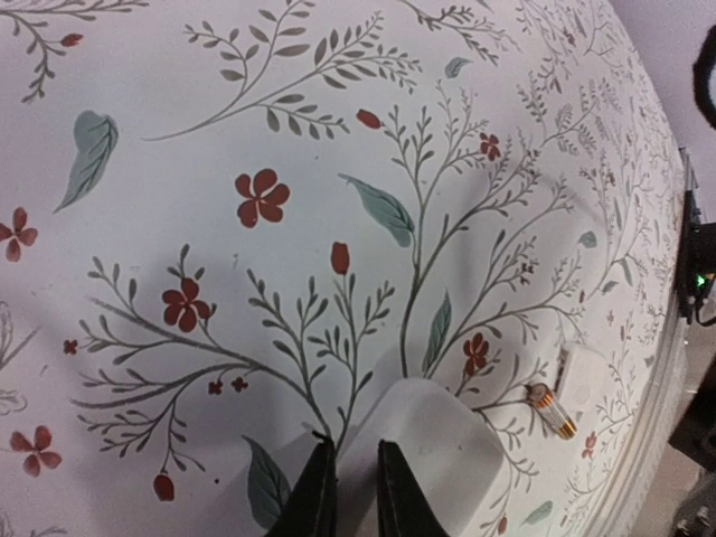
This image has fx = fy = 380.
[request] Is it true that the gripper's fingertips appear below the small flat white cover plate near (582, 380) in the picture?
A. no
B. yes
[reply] B
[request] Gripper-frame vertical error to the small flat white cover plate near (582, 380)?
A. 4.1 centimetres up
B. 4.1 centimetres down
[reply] B
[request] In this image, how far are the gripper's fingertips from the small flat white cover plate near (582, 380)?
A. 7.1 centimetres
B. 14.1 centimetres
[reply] B
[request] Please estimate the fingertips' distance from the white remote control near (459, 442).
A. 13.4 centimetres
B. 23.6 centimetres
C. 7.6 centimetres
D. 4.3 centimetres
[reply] D
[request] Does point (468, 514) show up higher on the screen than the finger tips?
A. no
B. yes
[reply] A
